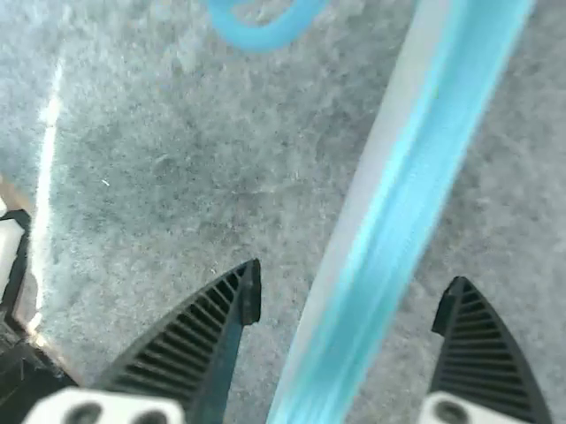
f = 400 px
depth of the pouch at pixel <398, 177>
(a) 12.1 cm
(b) 5.7 cm
Answer:
a
From this vantage point, how far off is the point at <460, 337>?
(a) 3.1 cm
(b) 5.5 cm
(c) 1.8 cm
(d) 9.7 cm
Answer:
d
Hey, which is nearer the camera, the point at <116, 400> or the point at <74, 234>?
(a) the point at <74, 234>
(b) the point at <116, 400>
Answer:
b
Tell me the distance from the viewpoint to the point at <350, 125>.
(a) 10.8 cm
(b) 22.6 cm
(c) 5.1 cm
Answer:
b
Give an estimate of the distance between the pouch at pixel <398, 177> and the point at <460, 337>.
(a) 9.8 cm
(b) 2.4 cm
(c) 4.8 cm
Answer:
c
How far away does the point at <69, 147> sit from the point where this was shot?
(a) 2.1 cm
(b) 4.6 cm
(c) 10.1 cm
(d) 21.9 cm
Answer:
d
